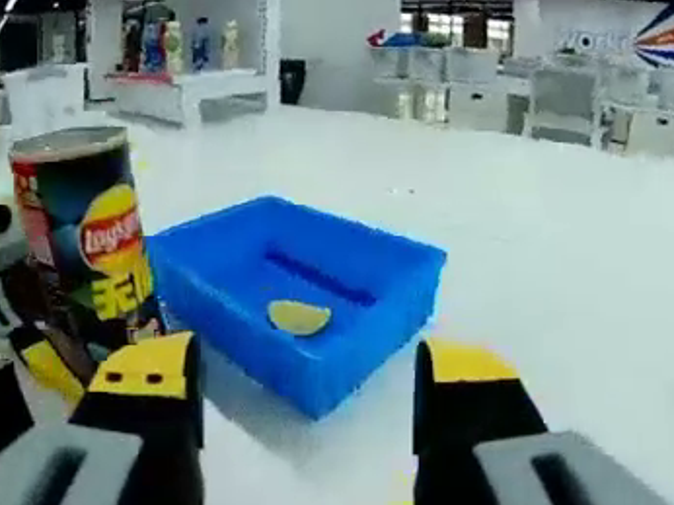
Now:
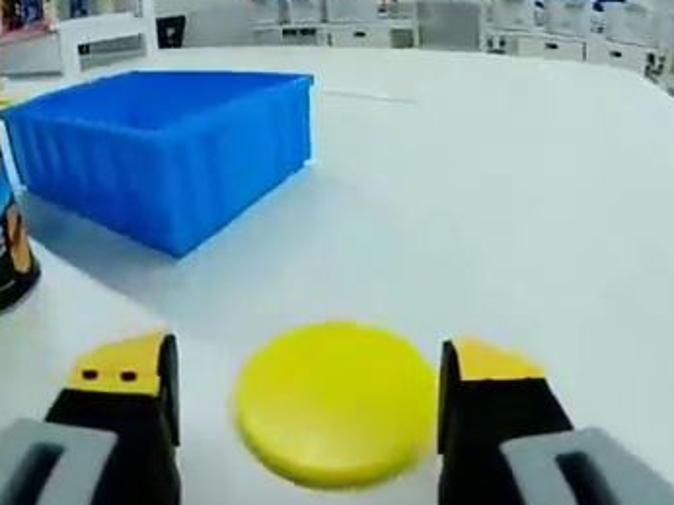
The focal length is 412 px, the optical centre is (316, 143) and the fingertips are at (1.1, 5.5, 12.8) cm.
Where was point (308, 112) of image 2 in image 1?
[437, 284]
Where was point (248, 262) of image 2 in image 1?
[370, 430]
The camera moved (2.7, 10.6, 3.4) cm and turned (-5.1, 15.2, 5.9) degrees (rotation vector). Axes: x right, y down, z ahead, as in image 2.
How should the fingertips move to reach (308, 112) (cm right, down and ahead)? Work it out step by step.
Match in image 1: (437, 284)
Lens distortion: too large to triangulate
Estimated depth ≈ 30.9 cm
Right of the camera = (x − centre x) × depth / focal length = (308 − 316) × 30.9 / 412 = -0.6 cm
Down from the camera = (y − centre y) × depth / focal length = (112 − 143) × 30.9 / 412 = -2.3 cm
Offset = (right, down, depth) − fingertips = (-0.6, -2.3, 30.9) − (1.1, 5.5, 12.8) = (-1.7, -7.8, 18.1) cm
Between the fingers? no
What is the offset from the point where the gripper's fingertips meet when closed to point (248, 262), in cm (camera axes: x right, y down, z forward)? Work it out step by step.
Match in image 1: (370, 430)
Lens distortion: too large to triangulate
Estimated depth ≈ 20.9 cm
Right of the camera ≈ -3.6 cm
Down from the camera ≈ 6.3 cm
Offset = (right, down, depth) − fingertips = (-3.6, 6.3, 20.9) − (1.1, 5.5, 12.8) = (-4.7, 0.8, 8.1) cm
Between the fingers? no
